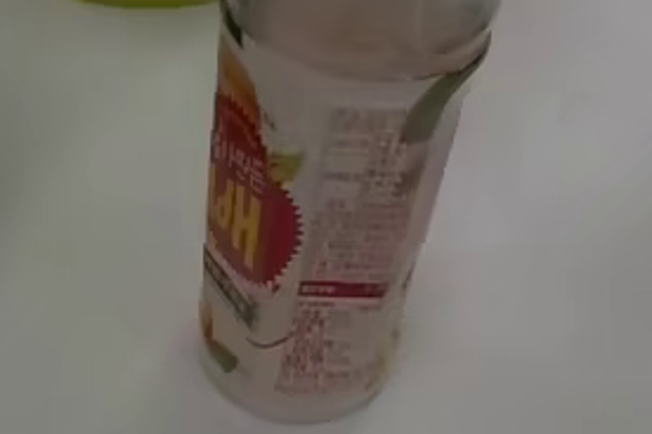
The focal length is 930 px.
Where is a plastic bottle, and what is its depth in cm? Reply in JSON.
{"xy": [348, 102], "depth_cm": 21.2}
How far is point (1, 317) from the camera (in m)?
0.32
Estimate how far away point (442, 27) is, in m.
0.21
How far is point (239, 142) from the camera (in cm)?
23.6
